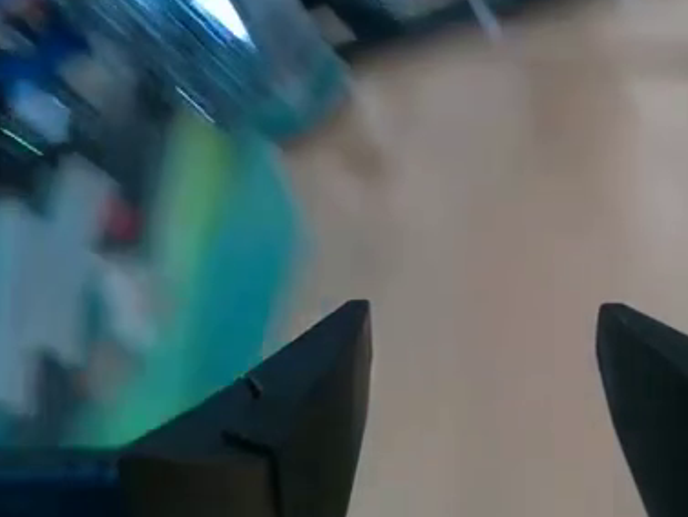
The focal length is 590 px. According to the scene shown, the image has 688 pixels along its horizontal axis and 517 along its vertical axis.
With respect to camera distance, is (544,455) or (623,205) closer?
(544,455)

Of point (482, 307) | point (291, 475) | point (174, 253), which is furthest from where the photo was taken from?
point (174, 253)

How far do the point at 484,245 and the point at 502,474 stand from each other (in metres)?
0.106

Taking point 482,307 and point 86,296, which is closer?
point 482,307

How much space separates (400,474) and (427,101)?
265mm

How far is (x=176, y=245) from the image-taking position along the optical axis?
0.857 ft

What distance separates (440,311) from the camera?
0.232 meters

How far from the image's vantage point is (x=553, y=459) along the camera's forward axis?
164mm

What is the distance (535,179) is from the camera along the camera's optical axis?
0.878 feet

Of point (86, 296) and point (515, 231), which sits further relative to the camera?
point (86, 296)

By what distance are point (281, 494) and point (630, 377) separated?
56 millimetres

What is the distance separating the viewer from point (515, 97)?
33.7 centimetres

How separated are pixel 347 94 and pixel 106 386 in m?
0.284

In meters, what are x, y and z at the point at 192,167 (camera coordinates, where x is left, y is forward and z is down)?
(0.065, 0.272, -0.041)

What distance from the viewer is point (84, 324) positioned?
0.287 metres

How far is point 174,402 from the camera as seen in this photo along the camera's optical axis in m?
0.231

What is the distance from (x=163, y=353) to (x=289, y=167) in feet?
0.617

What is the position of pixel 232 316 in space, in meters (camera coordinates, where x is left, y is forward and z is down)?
(0.046, 0.267, 0.025)

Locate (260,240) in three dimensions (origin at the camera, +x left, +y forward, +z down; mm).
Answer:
(39, 296, -9)

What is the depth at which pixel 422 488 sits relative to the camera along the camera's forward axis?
0.588 ft

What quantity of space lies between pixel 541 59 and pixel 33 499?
382 millimetres

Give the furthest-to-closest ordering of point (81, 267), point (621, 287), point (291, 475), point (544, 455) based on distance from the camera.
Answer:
point (81, 267) > point (621, 287) > point (544, 455) > point (291, 475)

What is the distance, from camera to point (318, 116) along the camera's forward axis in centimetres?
45.2
